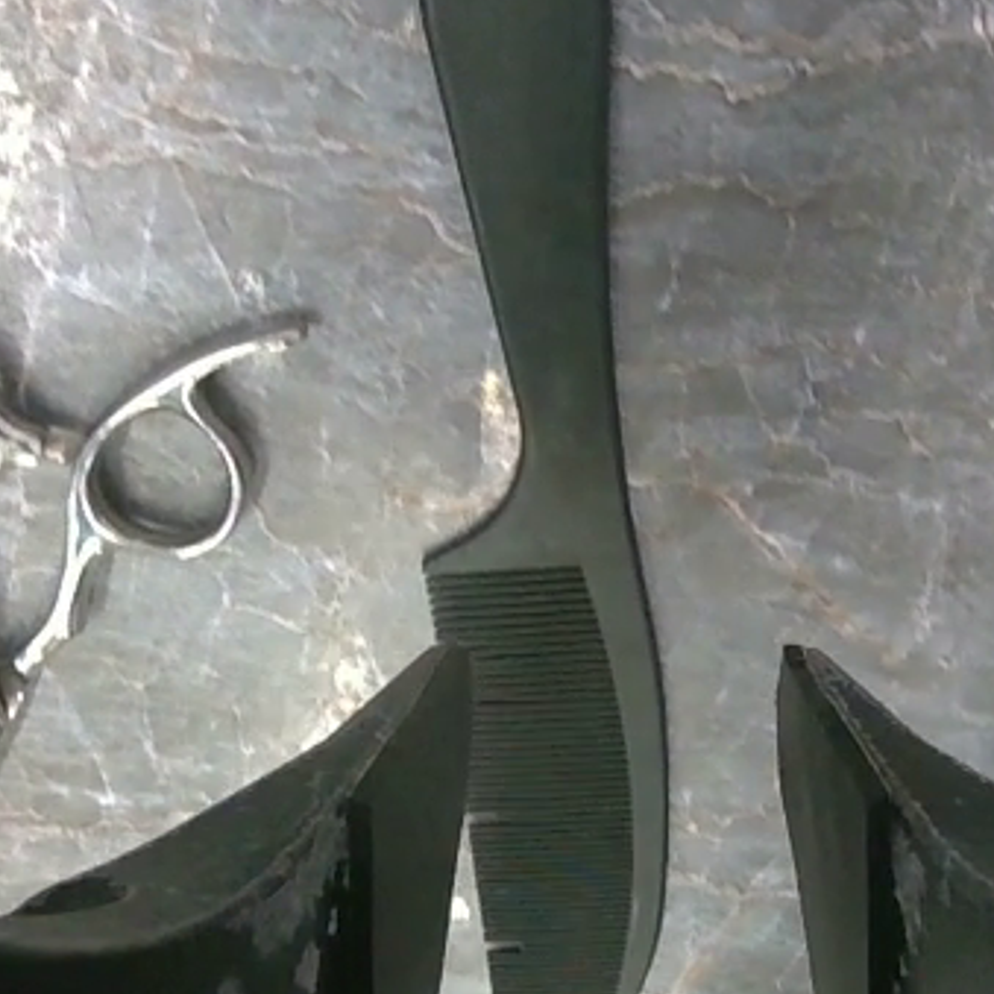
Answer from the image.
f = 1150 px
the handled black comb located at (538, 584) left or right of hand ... Left.
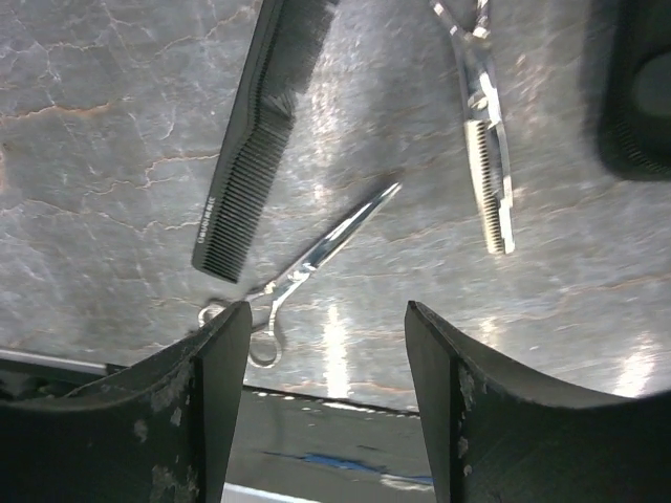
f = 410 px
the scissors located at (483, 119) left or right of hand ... Right.
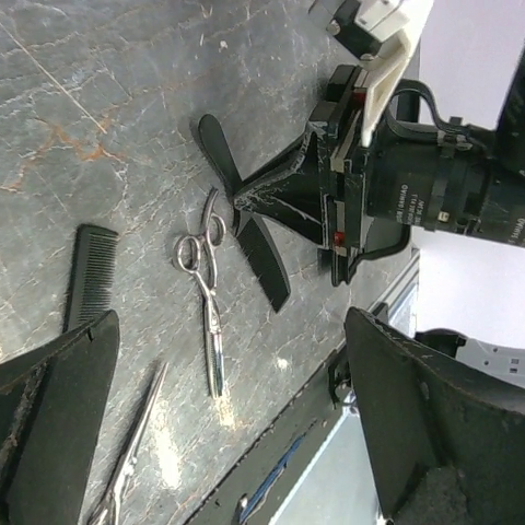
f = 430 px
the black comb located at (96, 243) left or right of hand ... Left.
